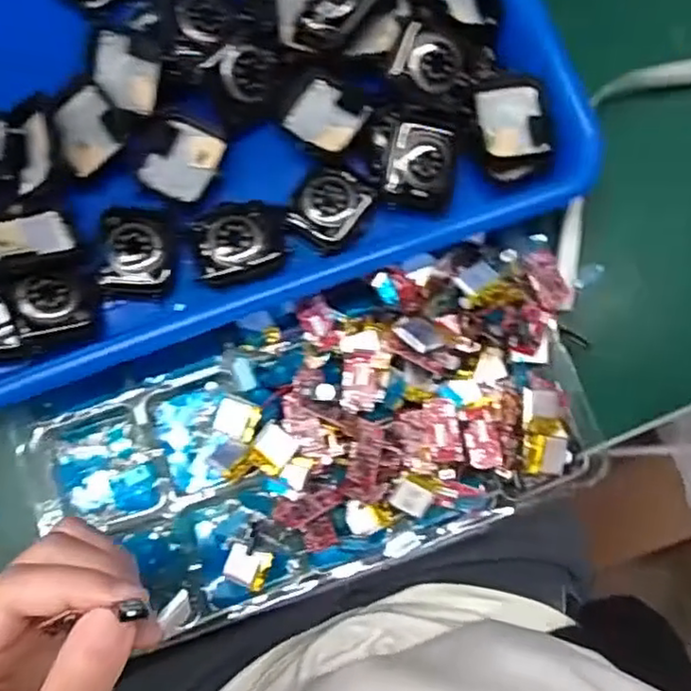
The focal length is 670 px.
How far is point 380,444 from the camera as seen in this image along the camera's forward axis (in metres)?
0.29

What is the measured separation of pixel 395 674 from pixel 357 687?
20mm

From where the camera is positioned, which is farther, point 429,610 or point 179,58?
point 429,610

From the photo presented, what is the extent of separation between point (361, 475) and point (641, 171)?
33.3 cm

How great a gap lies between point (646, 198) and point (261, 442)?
35.3 centimetres

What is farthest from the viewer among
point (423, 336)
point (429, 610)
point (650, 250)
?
point (650, 250)

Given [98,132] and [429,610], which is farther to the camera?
[429,610]

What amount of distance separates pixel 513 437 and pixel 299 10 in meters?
0.23

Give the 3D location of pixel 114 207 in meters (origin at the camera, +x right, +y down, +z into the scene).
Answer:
(-0.109, -0.064, 0.326)

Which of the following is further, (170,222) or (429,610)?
(429,610)

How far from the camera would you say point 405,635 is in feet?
1.35

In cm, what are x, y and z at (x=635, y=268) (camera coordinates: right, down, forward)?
(22.0, -5.6, 51.1)

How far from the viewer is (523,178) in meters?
0.33

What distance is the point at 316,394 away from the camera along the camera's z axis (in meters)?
0.30

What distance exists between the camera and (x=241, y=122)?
0.34 m

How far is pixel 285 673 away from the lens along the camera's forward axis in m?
0.41

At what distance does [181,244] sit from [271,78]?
0.296 ft

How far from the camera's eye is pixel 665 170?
0.48 meters

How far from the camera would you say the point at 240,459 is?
31.0 cm

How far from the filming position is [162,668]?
18.15 inches

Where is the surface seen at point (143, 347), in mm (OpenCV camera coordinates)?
(-90, 2, 300)

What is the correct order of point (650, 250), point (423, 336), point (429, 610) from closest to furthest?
point (423, 336) → point (429, 610) → point (650, 250)

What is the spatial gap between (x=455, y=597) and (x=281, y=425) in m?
0.23
